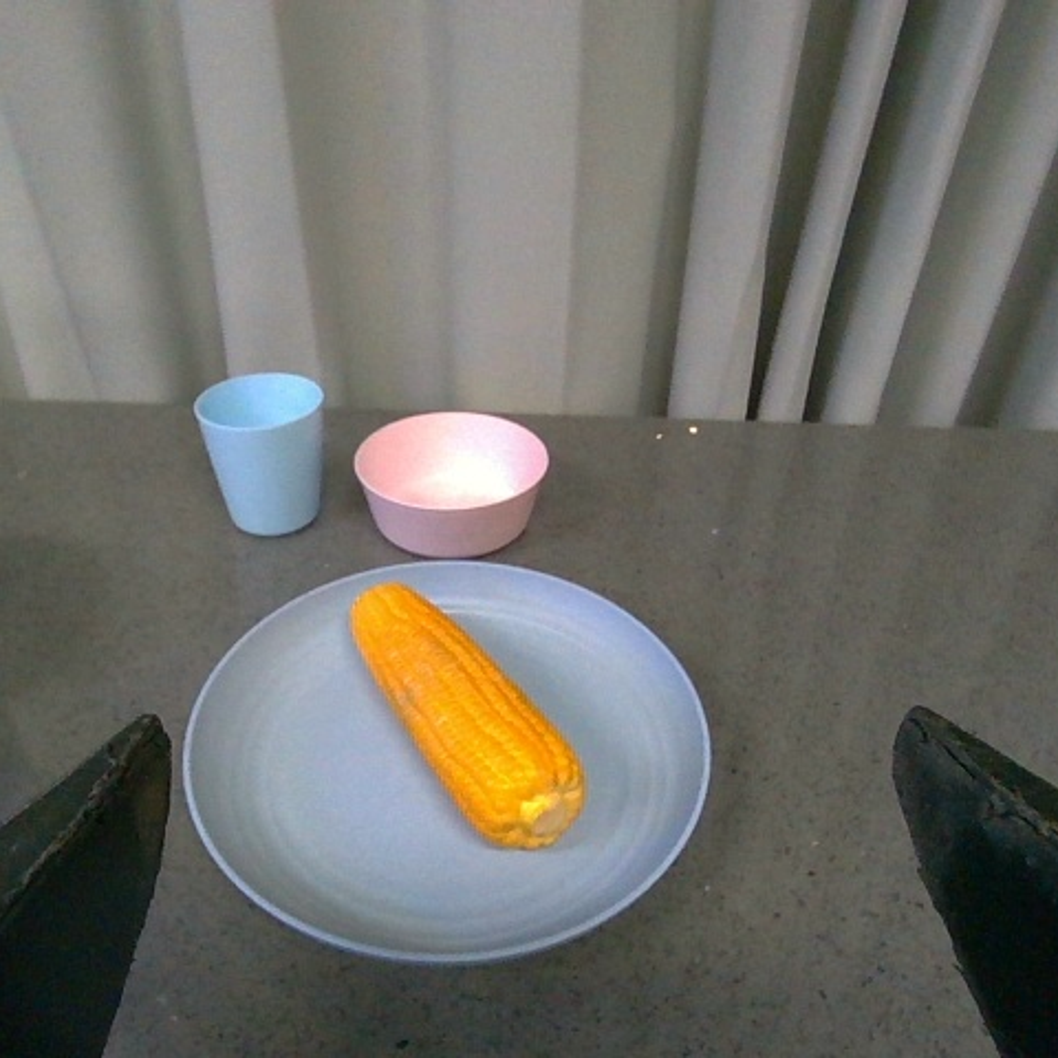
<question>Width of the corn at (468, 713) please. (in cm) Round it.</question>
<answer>~5 centimeters.</answer>
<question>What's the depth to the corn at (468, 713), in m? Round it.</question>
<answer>~0.36 meters.</answer>
